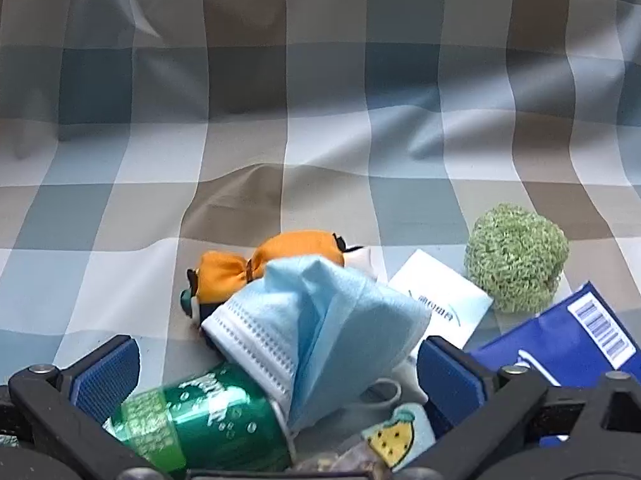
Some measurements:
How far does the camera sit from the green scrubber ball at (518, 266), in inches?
8.9 in
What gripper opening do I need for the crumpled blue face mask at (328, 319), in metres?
0.062 m
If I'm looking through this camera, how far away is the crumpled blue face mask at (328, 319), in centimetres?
17.9 cm
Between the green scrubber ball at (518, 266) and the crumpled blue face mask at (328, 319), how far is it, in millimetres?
117 mm
